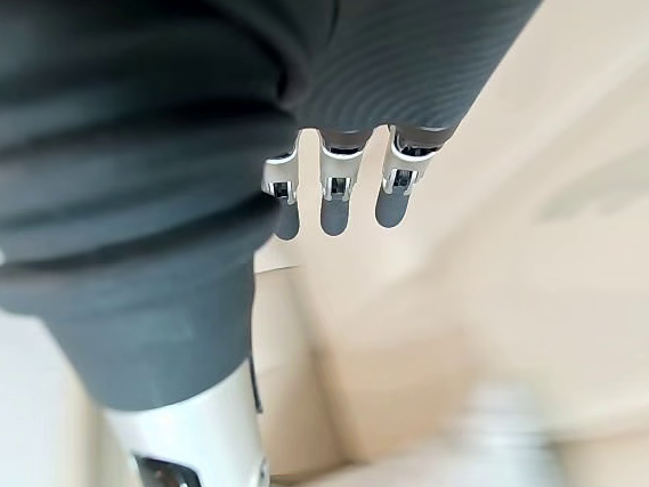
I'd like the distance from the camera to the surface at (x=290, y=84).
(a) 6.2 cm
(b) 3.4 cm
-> (a)
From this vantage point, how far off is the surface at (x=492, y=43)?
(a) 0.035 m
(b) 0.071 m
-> (b)
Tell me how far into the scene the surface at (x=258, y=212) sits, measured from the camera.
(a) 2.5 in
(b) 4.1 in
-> (a)
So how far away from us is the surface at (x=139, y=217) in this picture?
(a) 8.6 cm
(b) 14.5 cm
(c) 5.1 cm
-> (c)
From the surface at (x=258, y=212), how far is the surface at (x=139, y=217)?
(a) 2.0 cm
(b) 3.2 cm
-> (a)
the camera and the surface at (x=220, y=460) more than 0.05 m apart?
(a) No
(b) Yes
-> (b)
